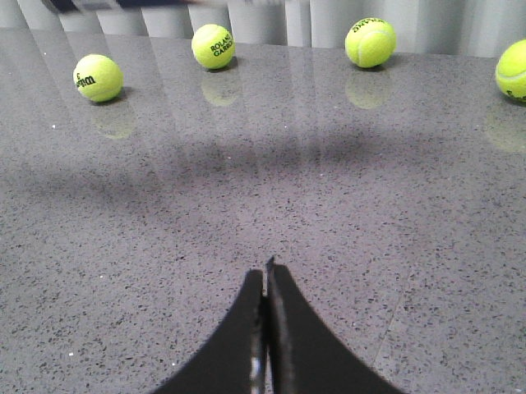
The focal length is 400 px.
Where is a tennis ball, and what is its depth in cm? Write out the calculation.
Location: (371, 38)
Edges: (345, 43), (395, 43)
Apparent size = 395 - 345 = 50 px
Physical size: about 6.8 cm
Depth = focal length * physical size / apparent size = 400 * 6.8 / 50 = 54.4 cm
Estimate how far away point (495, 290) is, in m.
0.27
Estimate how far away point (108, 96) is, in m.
0.59
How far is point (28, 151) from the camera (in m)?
0.50
